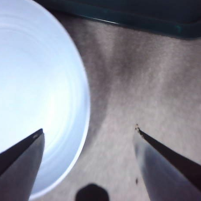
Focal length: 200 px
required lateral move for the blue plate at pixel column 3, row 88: Left.
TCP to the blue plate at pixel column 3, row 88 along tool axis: 0.080 m.
